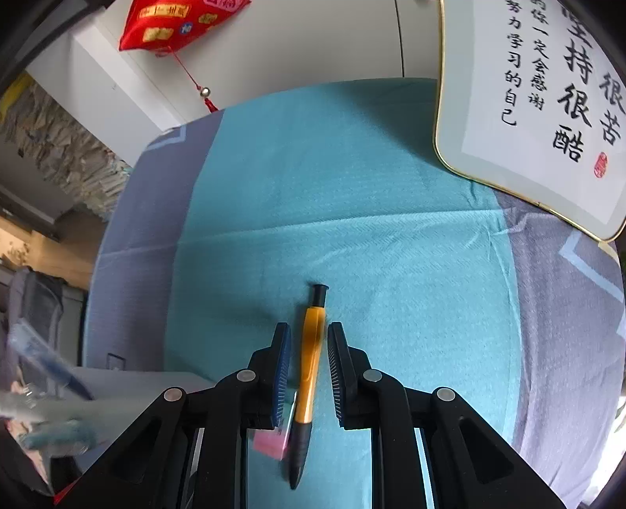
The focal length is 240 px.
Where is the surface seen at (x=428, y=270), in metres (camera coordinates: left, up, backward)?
(-0.067, -0.009, -0.128)

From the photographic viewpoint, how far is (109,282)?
20.4 cm

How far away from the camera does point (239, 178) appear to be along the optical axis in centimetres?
19.4

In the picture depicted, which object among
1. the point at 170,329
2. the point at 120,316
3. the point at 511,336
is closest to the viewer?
the point at 511,336

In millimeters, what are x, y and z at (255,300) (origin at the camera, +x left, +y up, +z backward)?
(36, -29, -150)

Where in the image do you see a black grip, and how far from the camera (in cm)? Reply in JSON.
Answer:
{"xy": [300, 446], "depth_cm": 10.4}

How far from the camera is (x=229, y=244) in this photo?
171 mm

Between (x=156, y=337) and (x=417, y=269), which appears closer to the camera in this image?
(x=417, y=269)

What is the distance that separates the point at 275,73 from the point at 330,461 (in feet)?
1.815

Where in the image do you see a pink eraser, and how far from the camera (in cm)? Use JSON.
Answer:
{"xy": [271, 443], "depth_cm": 10.6}

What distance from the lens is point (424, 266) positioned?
0.130 metres

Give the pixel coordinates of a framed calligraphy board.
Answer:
(549, 97)

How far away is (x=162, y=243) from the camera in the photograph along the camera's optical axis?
19.3 centimetres

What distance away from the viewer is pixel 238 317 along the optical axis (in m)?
0.148

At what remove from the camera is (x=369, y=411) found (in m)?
0.064

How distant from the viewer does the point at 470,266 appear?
0.122 meters

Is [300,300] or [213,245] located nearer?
[300,300]

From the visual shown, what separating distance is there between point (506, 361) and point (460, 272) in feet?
0.206

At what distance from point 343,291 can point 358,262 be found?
2.0 centimetres

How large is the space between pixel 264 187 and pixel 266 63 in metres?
0.361
